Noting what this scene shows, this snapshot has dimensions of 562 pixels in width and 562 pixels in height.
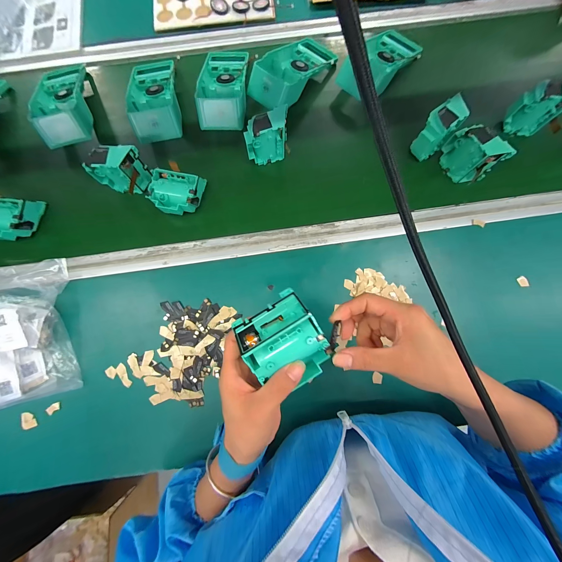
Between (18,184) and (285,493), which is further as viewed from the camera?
(18,184)

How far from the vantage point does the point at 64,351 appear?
38.2 centimetres

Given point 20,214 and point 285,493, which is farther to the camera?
point 20,214

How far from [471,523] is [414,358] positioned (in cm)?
12.3

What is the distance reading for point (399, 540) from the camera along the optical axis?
7.14 inches

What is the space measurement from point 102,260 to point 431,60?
31.44 inches

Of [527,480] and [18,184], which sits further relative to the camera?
[18,184]

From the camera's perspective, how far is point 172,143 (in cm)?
46.2

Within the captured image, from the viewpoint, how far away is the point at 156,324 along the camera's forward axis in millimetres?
388

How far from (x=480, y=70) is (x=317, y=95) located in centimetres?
45.9

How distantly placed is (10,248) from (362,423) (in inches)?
24.94

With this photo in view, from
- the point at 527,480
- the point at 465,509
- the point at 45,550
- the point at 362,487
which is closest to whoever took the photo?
the point at 527,480

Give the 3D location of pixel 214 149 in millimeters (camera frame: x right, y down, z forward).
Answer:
(-123, -242, 454)

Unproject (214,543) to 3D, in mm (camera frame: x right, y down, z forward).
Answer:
(-55, 215, 201)

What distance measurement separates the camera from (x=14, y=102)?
1.608 feet

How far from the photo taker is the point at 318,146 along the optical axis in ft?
1.575

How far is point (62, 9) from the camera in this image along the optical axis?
1.710 ft

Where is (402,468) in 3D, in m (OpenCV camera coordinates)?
(0.110, 0.171, 0.223)

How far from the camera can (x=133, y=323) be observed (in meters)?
0.392

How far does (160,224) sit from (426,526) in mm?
512

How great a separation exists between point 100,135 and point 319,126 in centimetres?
42.5

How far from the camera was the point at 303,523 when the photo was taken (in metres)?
0.184

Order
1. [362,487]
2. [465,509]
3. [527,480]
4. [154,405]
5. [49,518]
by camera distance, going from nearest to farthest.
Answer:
[527,480] → [465,509] → [362,487] → [154,405] → [49,518]
